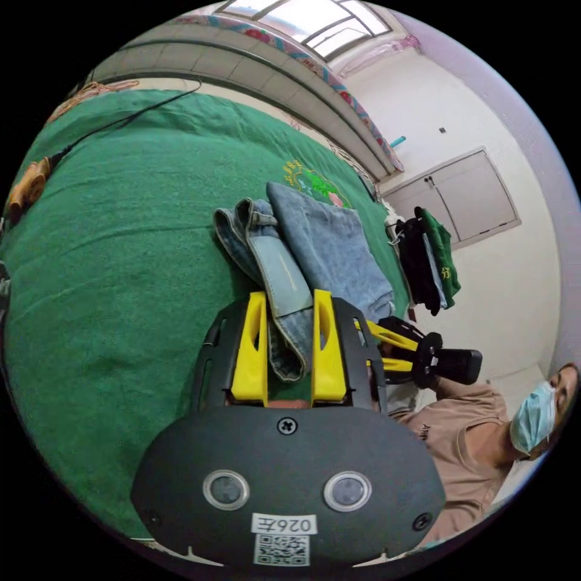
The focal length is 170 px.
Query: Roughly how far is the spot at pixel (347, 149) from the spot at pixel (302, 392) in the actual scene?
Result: 2029mm
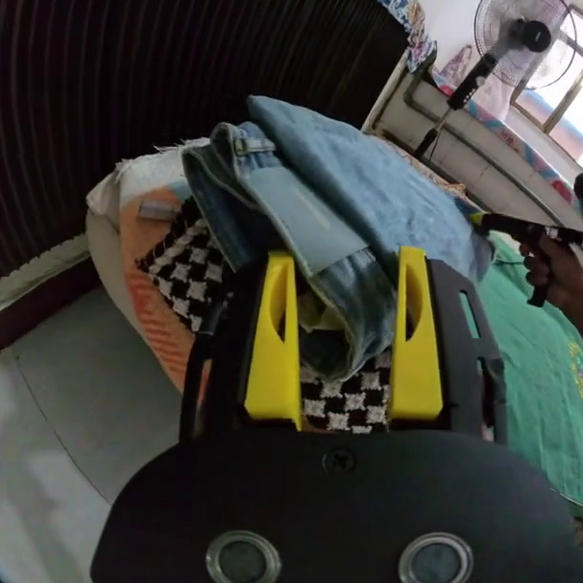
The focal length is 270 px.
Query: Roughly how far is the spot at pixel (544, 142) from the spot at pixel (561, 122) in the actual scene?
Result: 469mm
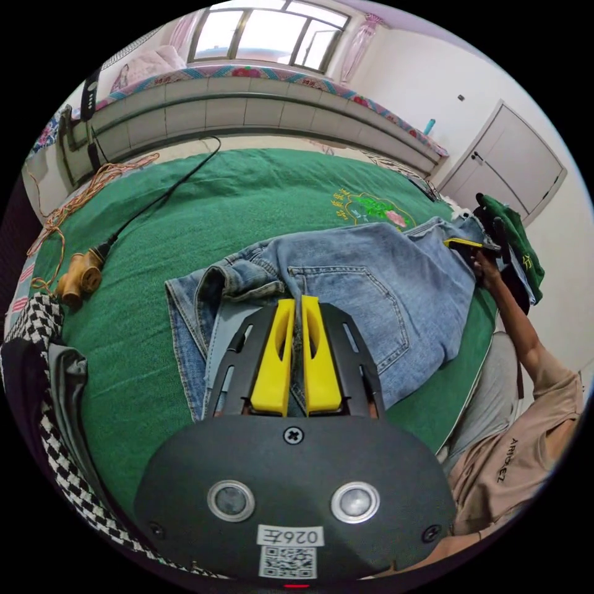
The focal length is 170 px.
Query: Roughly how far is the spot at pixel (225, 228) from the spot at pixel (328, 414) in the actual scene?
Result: 271mm
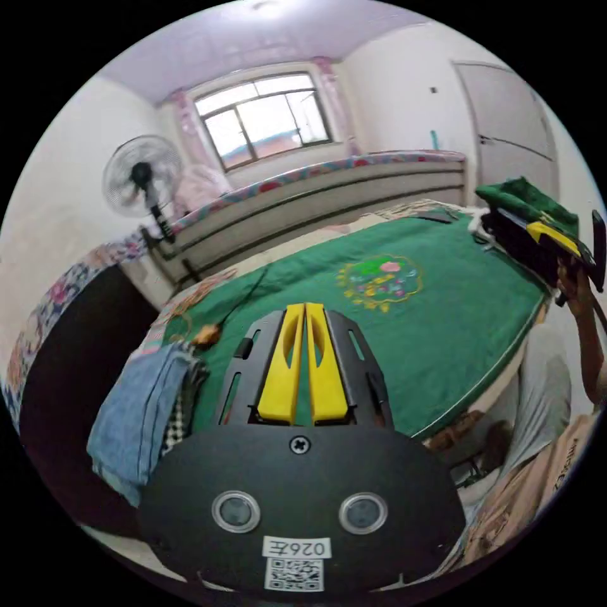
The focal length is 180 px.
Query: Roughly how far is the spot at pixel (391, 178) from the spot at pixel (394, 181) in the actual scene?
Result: 41mm
